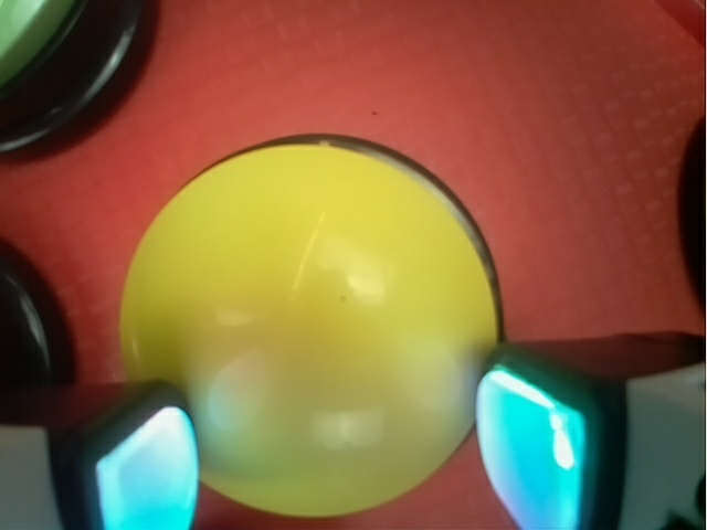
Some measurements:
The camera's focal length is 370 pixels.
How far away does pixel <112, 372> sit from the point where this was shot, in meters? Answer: Approximately 0.097 meters.
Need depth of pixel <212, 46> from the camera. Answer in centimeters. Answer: Approximately 10.0 centimeters.
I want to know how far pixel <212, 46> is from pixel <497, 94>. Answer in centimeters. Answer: Approximately 8.3 centimeters.
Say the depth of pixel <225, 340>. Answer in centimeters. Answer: Approximately 6.8 centimeters.
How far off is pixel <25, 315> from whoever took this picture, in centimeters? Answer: Approximately 8.7 centimeters.
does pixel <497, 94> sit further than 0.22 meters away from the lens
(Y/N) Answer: N.
